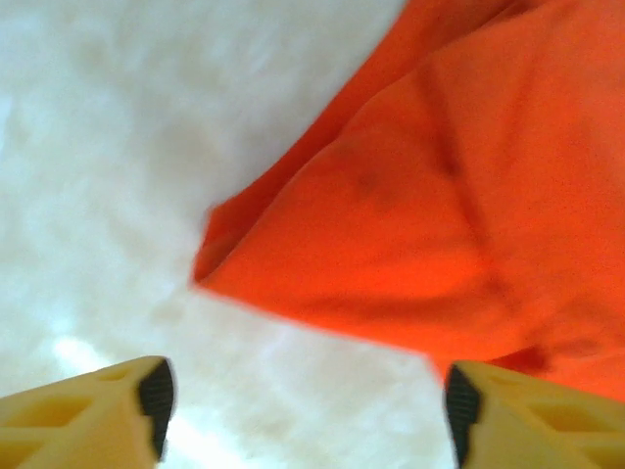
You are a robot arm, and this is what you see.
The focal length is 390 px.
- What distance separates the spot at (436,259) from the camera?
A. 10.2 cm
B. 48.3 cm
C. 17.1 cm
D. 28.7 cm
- C
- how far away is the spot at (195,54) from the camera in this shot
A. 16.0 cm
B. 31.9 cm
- A
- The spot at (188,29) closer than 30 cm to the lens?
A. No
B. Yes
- B
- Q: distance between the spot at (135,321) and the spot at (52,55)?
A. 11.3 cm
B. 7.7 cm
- A
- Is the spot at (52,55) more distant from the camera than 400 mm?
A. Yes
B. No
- B
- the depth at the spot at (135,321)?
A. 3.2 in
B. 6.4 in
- B
